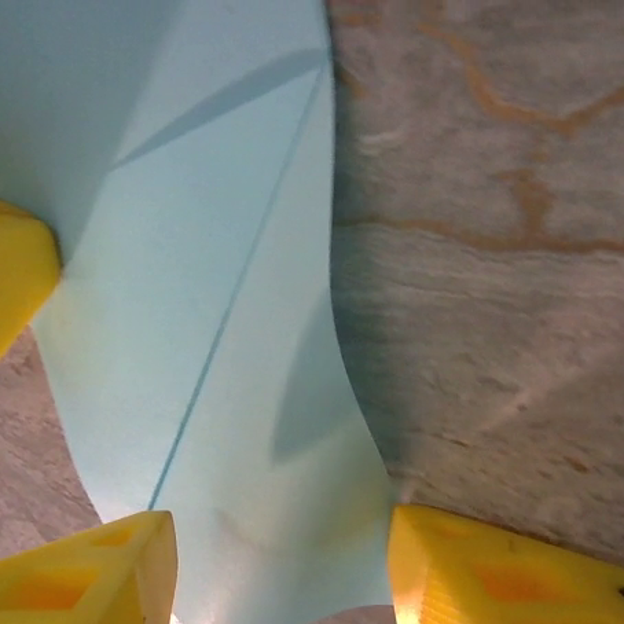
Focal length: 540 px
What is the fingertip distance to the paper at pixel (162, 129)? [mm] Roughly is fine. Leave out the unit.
74
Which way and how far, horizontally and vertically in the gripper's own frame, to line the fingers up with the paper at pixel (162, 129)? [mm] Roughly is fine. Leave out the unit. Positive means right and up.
(-21, 64)
